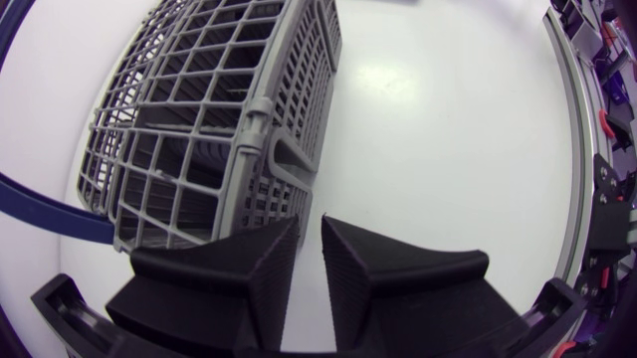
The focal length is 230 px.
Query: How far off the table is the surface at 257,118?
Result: 4 inches.
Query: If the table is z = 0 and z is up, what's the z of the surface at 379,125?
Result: 0 inches.
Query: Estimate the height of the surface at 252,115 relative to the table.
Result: 4 inches.
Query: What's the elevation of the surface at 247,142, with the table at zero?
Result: 4 inches.
